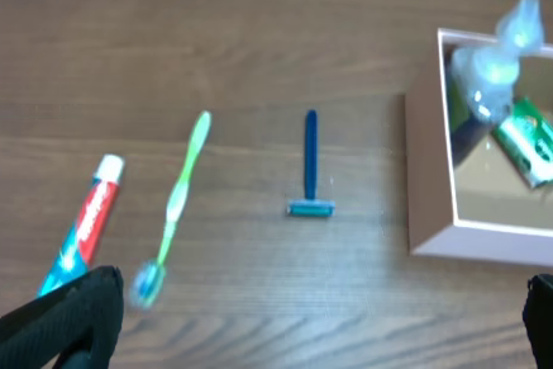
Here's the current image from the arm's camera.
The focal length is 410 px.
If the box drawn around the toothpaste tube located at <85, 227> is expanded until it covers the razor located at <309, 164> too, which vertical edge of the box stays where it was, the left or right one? Left.
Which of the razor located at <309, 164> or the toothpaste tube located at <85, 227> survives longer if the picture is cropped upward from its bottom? The razor.
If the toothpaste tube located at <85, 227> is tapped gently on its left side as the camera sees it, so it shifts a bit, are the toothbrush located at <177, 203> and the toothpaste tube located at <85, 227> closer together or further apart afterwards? Closer together.
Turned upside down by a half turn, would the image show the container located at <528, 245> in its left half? Yes.
